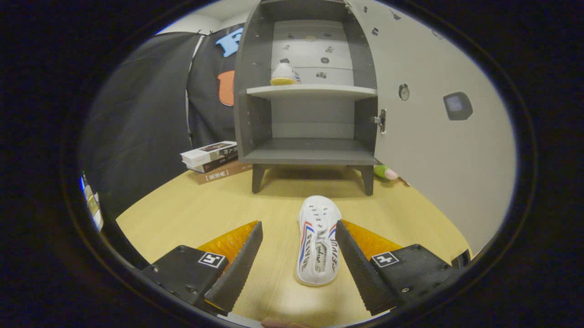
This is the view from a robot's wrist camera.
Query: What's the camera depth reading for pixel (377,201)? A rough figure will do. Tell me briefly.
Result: Approximately 0.36 meters.
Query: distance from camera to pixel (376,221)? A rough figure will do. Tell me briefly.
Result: Maybe 0.28 meters.
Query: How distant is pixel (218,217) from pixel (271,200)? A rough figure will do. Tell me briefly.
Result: Roughly 0.16 meters in a straight line.
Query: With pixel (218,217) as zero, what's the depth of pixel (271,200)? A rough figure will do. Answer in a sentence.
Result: It's 0.09 meters deeper.
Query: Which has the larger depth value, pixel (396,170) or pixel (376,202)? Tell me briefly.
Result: pixel (376,202)
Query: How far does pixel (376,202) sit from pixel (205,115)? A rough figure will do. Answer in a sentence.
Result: It's about 1.05 meters.
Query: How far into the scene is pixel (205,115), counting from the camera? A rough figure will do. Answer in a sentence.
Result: The depth is 0.77 meters.
